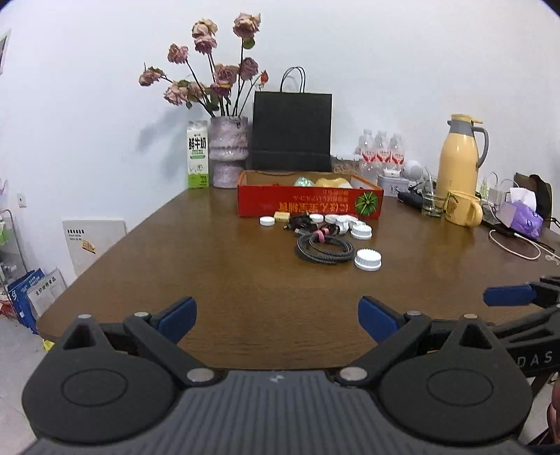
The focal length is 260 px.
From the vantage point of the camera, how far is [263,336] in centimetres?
23.9

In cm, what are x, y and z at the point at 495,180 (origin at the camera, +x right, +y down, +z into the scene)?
(106.0, -26.4, 93.0)

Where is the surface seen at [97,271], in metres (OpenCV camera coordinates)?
(-0.277, 0.057, 0.328)

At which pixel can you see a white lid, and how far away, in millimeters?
[368, 259], 359 millimeters

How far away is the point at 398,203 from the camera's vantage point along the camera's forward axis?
74.4cm

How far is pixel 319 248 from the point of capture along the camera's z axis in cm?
39.8

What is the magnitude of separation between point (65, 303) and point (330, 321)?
335 millimetres

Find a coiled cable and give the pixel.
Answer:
(324,247)

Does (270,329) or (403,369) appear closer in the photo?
(403,369)

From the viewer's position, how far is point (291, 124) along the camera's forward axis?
30.88 inches

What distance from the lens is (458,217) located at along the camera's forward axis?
1.882 ft

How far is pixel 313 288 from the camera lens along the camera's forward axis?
31.9 centimetres

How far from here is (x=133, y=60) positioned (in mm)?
763

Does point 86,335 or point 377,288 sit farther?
point 377,288

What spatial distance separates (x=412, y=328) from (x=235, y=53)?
1003 mm

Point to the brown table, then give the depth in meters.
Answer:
(216, 280), 0.333 meters

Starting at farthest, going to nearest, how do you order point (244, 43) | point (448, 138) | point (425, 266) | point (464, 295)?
point (448, 138), point (244, 43), point (425, 266), point (464, 295)

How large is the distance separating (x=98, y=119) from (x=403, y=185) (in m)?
1.249

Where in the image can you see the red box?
(309,204)

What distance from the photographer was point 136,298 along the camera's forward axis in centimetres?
28.1

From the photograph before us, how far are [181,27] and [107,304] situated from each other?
3.333 feet
